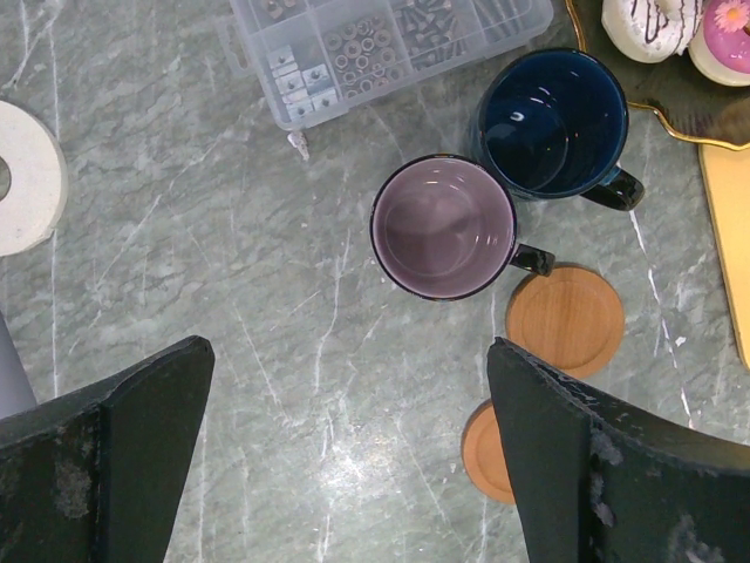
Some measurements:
State the position of the mauve mug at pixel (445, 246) relative to the fingertips of the gripper as x, y, z values in m, with the camera axes being x right, y down, z forward.
Answer: (0.066, -0.046, 0.237)
